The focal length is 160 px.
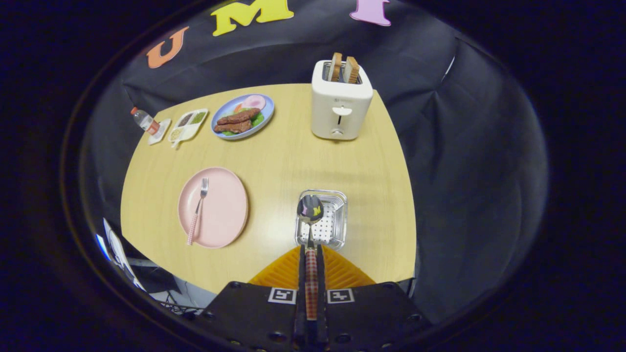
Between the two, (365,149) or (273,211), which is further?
(365,149)

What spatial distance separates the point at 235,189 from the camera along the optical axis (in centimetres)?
32.9

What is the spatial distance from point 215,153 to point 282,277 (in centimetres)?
42.8

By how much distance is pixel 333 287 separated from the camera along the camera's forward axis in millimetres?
72

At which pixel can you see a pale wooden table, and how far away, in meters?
[274,161], 0.374 meters

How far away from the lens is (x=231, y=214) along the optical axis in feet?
1.010

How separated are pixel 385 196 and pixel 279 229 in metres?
0.254

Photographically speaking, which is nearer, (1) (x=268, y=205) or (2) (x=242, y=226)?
(2) (x=242, y=226)

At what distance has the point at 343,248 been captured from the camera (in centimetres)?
29.8

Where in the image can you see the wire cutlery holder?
[337, 220]

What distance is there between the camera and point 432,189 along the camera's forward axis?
0.740 meters

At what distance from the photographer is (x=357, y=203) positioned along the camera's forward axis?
338 millimetres

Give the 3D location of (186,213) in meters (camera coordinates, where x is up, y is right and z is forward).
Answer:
(-0.103, -0.336, 0.286)

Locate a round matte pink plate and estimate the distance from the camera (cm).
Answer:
(222, 214), 30.8 cm

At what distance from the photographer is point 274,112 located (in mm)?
441

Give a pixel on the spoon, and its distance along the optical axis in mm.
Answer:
[309, 210], 177 mm

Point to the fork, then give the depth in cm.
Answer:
[193, 226], 26.5 cm

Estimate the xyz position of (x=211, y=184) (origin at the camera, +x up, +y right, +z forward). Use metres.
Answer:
(-0.017, -0.268, 0.331)

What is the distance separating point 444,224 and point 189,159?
117.6 centimetres

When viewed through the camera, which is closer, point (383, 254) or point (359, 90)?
point (359, 90)

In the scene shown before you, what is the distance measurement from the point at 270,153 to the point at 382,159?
286 mm

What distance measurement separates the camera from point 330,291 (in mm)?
63
